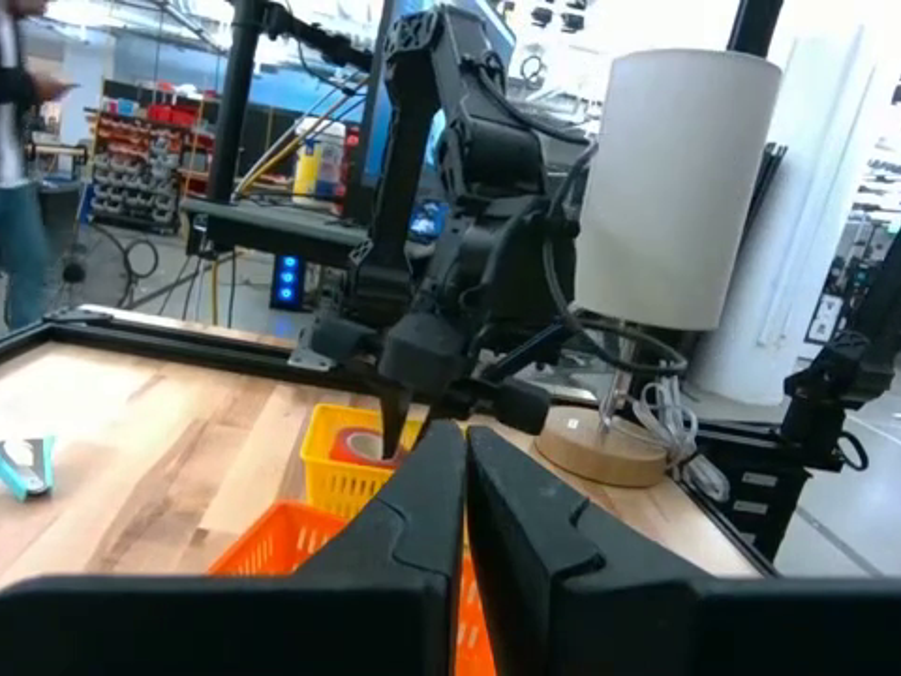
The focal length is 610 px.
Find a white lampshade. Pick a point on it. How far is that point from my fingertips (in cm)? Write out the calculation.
Where the fingertips would meet: pixel (465, 450), depth ≈ 11.0 cm
White lampshade: pixel (689, 102), depth ≈ 54.4 cm
Ahead = object depth - fingertip depth = 54.4 - 11.0 = 43.4 cm
Right of the fingertips ≈ 24.3 cm
Down from the fingertips ≈ -23.7 cm
Total distance = sqrt(ahead^2 + right^2 + down^2) = sqrt(43.4^2 + 24.3^2 + (-23.7)^2) = 55.1 cm
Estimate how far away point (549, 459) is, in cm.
65.6
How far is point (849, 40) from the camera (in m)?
3.398
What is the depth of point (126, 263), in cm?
335.8
